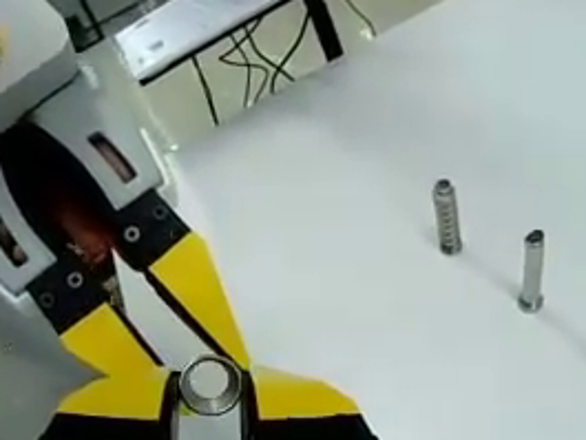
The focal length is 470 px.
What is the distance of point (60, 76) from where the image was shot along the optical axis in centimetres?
15.6

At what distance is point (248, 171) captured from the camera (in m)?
0.507

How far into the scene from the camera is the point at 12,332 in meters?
0.282

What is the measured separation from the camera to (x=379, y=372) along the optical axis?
0.896ft

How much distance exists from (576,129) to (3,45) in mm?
430

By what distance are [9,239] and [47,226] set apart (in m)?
0.016

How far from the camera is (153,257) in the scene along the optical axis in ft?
0.489

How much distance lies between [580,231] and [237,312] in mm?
261

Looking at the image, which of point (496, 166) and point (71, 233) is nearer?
point (71, 233)

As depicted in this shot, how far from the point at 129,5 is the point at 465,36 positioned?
581.3cm

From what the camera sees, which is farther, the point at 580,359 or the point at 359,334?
the point at 359,334

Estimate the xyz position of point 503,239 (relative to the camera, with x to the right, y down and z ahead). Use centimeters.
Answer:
(15.2, 1.7, 31.4)

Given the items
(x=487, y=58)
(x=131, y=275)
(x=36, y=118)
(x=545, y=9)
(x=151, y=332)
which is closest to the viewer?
(x=36, y=118)

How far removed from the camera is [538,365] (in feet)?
0.770

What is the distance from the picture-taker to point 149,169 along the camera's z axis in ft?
0.527

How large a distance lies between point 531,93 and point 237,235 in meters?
0.333

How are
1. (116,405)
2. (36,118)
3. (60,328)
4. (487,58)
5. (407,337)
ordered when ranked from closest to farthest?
(116,405) → (60,328) → (36,118) → (407,337) → (487,58)

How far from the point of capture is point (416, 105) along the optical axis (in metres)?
0.493

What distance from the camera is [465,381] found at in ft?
0.812

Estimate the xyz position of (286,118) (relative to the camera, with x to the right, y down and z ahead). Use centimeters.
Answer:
(-0.7, -12.6, 57.5)

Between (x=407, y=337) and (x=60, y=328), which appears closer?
(x=60, y=328)

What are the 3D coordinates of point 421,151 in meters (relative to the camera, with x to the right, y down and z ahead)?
(0.122, -0.061, 0.428)

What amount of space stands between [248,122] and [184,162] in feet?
0.331
